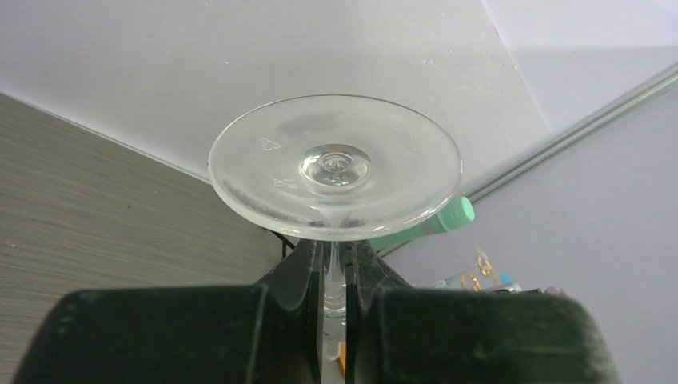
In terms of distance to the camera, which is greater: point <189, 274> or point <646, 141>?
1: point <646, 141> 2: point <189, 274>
1
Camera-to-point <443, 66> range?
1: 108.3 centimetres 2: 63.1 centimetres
2
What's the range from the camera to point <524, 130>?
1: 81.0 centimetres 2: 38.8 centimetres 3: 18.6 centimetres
1
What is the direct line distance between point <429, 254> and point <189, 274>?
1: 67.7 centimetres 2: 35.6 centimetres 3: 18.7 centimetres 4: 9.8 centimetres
1
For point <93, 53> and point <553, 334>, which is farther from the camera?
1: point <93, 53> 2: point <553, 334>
1
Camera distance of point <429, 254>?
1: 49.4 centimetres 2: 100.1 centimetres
2
